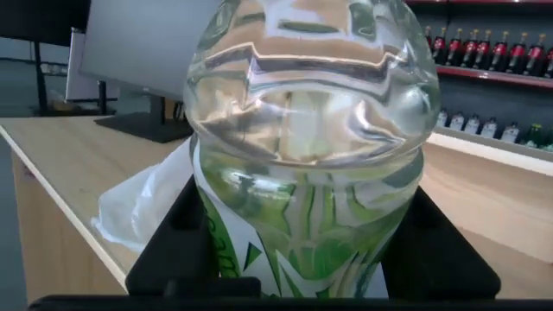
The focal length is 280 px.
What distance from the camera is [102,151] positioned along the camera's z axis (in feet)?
1.94

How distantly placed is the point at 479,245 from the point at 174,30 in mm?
829

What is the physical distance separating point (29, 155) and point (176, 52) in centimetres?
39.8

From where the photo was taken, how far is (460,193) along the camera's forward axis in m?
0.53

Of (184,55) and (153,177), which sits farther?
(184,55)

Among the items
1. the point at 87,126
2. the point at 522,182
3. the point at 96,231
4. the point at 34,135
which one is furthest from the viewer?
the point at 87,126

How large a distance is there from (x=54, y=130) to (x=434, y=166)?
82.5 centimetres

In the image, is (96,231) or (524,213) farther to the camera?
(524,213)

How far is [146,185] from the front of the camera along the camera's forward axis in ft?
1.17

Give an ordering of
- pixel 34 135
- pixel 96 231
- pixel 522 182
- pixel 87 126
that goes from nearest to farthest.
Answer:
pixel 96 231
pixel 522 182
pixel 34 135
pixel 87 126

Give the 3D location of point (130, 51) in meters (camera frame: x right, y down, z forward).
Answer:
(-0.400, -0.286, 0.777)

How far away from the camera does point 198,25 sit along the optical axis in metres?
0.72

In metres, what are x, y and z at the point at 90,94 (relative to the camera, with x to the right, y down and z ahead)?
(-0.757, -0.247, 1.148)

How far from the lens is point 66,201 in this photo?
15.98 inches

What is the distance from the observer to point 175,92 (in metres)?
0.73

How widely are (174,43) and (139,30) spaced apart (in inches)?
4.65

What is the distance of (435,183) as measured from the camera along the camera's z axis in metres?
0.55

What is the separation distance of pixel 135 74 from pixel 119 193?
535mm

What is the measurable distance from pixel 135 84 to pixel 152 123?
0.376ft

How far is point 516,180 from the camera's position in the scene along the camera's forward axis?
0.47 metres

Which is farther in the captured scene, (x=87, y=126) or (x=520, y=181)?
(x=87, y=126)

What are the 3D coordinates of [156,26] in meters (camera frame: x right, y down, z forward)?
(-0.319, -0.344, 0.754)

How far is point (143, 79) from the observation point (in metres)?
0.77
